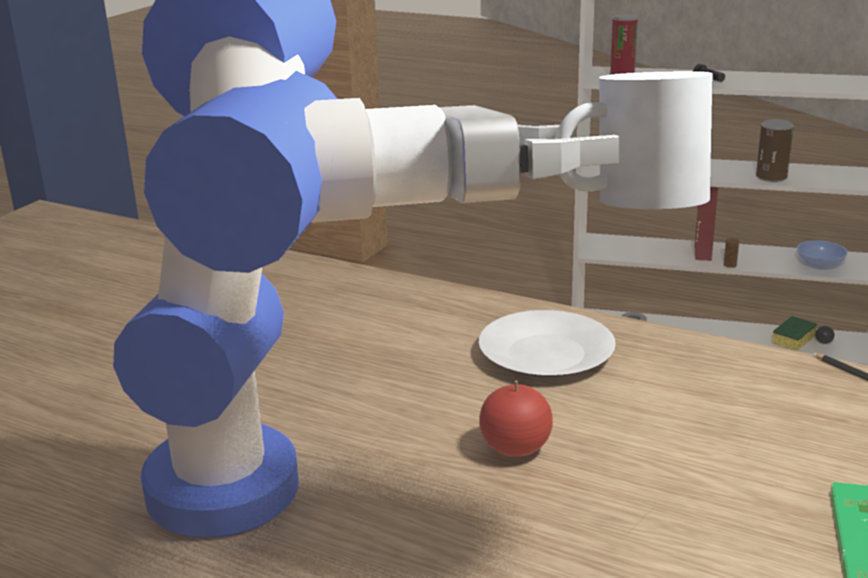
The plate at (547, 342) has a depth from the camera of one hundred seventeen centimetres.
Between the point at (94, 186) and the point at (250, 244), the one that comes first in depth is the point at (250, 244).
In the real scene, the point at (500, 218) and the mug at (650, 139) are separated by two hundred fifty-seven centimetres, point to point.
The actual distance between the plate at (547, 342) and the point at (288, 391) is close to twenty-eight centimetres.
